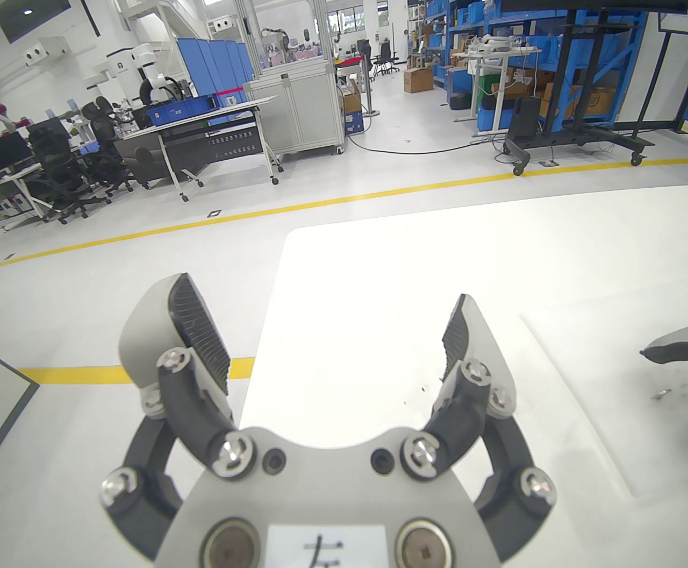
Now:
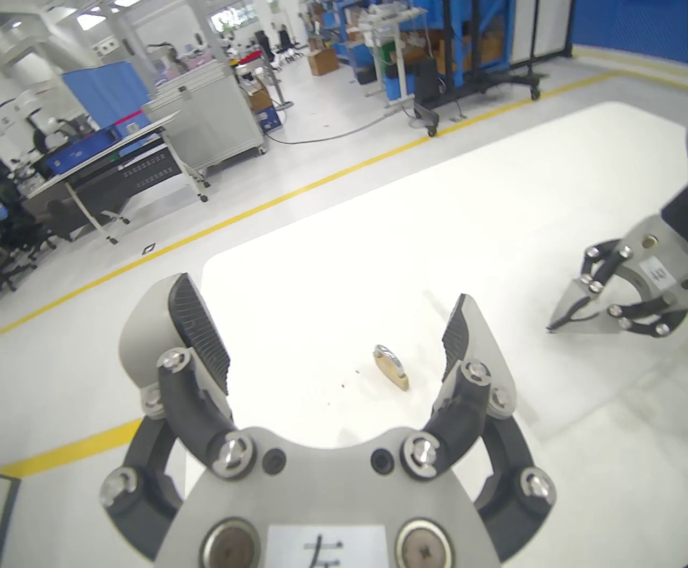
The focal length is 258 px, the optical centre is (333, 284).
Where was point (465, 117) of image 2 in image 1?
[556, 164]
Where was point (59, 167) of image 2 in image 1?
[157, 119]
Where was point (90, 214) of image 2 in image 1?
[172, 169]
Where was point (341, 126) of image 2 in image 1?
[422, 144]
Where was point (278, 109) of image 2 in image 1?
[365, 116]
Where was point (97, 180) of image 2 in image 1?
[187, 140]
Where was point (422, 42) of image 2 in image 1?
[528, 81]
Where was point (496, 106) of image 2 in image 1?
[592, 161]
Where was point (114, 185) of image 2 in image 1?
[198, 149]
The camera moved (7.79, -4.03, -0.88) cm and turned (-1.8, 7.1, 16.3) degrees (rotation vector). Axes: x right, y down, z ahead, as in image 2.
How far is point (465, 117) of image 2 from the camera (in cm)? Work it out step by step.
In image 1: (556, 164)
Lens distortion: too large to triangulate
Depth by eye ≈ 212.9 cm
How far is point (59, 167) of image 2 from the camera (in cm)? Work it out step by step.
In image 1: (157, 119)
Lens distortion: too large to triangulate
Depth by eye ≈ 201.9 cm
